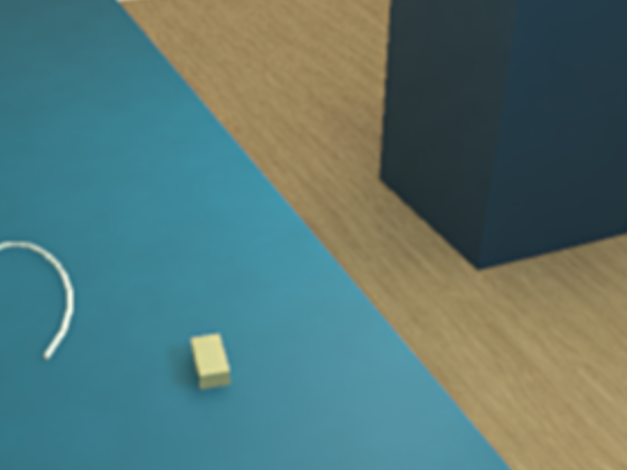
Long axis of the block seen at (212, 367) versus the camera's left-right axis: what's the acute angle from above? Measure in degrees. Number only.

75

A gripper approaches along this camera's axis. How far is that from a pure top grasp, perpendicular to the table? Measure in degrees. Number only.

59

